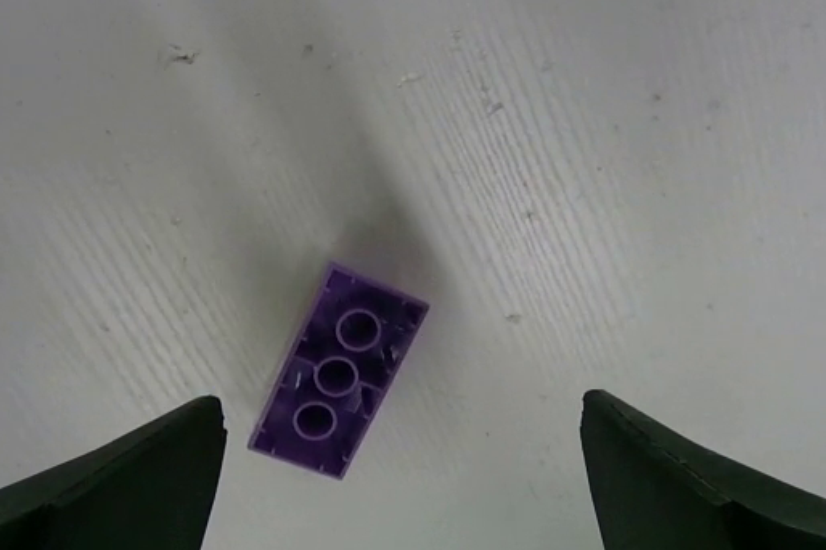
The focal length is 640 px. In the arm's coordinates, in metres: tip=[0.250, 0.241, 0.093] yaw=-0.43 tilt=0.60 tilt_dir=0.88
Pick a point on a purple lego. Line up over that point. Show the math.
Purple lego: pixel (338, 369)
Where the gripper would land: (382, 350)
Error right in the image ~ -0.013 m
Error up in the image ~ -0.006 m
Image right, in the arm's axes = (cos(yaw), sin(yaw)) = (cos(-0.43), sin(-0.43)) = (0.909, -0.417)
Image up, in the arm's axes = (-sin(yaw), cos(yaw)) = (0.417, 0.909)
Move = error right * image right + error up * image up = -0.013 * (0.909, -0.417) + (-0.006) * (0.417, 0.909) = (-0.014, 0.000) m
Target = tip + move = (0.250, 0.241) + (-0.014, 0.000) = (0.236, 0.241) m
Distance to move = sqrt((-0.014)**2 + 0.000**2) = 0.014 m
Lined up to begin with (within 0.02 m)? 0.014 < 0.02, so yes
